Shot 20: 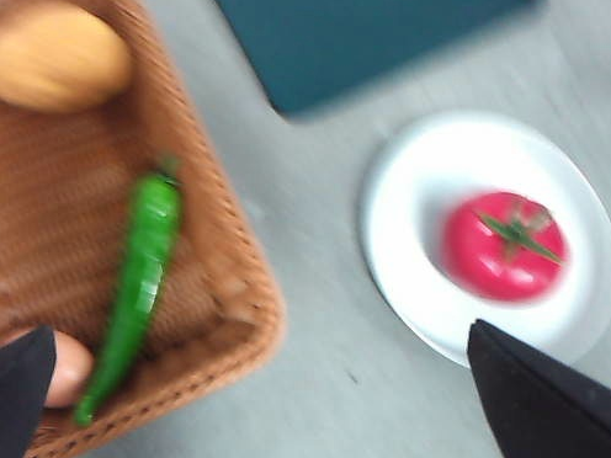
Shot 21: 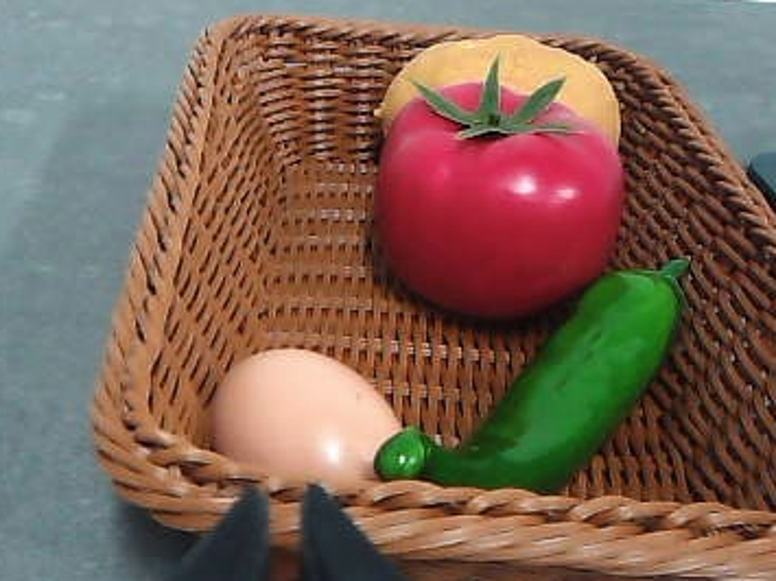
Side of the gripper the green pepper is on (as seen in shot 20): left
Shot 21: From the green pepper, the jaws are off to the left as seen in the photo.
